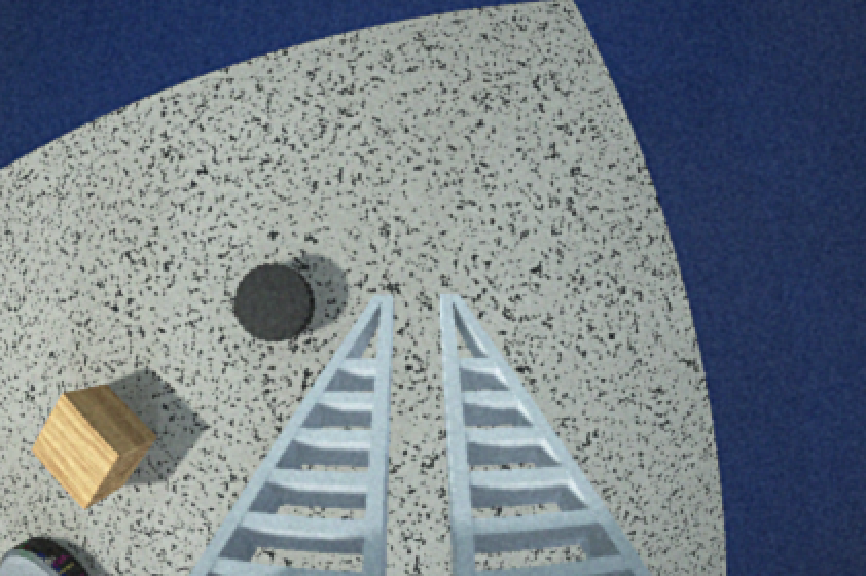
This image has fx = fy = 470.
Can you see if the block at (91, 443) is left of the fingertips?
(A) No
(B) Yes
(B) Yes
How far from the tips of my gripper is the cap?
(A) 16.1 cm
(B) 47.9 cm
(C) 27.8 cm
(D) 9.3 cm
(A) 16.1 cm
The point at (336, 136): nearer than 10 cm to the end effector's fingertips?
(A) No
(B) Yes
(A) No
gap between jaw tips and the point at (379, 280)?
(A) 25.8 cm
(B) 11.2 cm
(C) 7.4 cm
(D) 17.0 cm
(D) 17.0 cm
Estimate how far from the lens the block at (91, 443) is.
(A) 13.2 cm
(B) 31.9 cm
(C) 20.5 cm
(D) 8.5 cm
(C) 20.5 cm
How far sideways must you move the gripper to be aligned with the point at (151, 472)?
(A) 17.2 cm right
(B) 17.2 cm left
(B) 17.2 cm left
